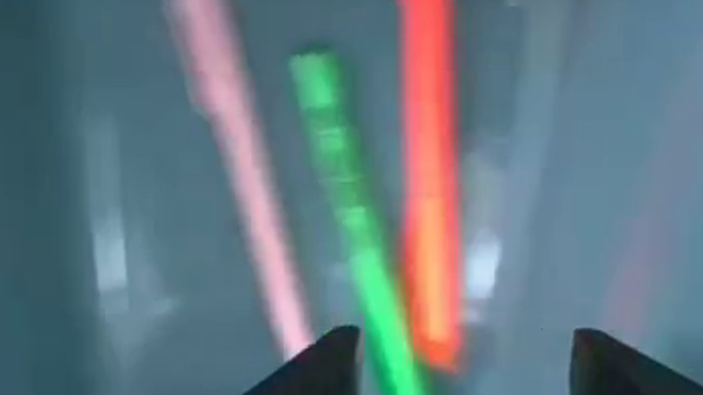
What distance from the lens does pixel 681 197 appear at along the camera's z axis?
0.21 meters

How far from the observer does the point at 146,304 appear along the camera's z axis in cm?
24.7

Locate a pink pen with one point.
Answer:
[236,163]

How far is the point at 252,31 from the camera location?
214 mm

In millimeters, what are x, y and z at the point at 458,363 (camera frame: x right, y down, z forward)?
(40, 62, 237)

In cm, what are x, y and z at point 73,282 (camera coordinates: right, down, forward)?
(-9.7, 3.0, 23.9)

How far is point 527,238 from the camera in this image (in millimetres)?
220

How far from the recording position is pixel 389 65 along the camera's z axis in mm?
210

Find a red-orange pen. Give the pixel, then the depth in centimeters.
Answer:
[428,142], 21.3 centimeters

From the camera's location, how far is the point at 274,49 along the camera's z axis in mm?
214

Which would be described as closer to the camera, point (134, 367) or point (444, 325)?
point (444, 325)

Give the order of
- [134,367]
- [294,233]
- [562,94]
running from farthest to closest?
[134,367], [294,233], [562,94]

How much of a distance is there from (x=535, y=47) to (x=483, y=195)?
0.164 feet

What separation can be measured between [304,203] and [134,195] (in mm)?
59

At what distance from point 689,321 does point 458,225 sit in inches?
3.54

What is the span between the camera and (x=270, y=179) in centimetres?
22.6

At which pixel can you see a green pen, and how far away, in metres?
(355, 229), 0.223 metres

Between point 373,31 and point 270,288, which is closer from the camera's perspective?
point 373,31

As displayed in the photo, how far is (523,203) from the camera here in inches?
8.54

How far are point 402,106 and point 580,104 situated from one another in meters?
0.06
